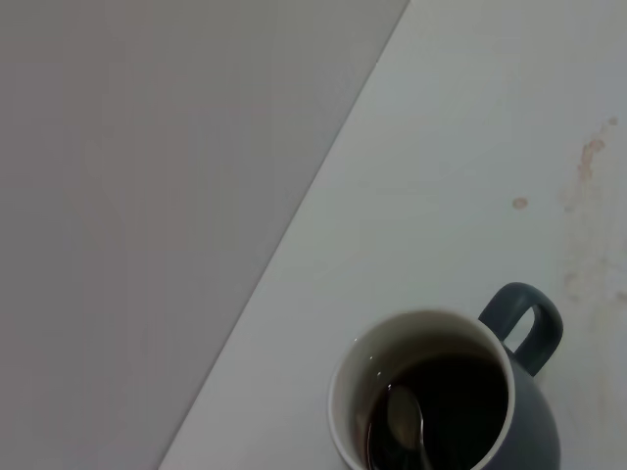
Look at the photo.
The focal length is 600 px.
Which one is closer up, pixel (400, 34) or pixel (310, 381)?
Pixel (310, 381).
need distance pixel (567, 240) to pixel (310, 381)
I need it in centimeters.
17.7 centimeters.
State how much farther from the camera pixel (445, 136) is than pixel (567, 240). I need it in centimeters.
9.4 centimeters.
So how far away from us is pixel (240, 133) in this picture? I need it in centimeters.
40.5 centimeters.
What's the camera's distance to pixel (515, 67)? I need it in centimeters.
45.6 centimeters.
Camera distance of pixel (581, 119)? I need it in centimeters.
39.9 centimeters.
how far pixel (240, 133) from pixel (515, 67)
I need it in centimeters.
21.7 centimeters.
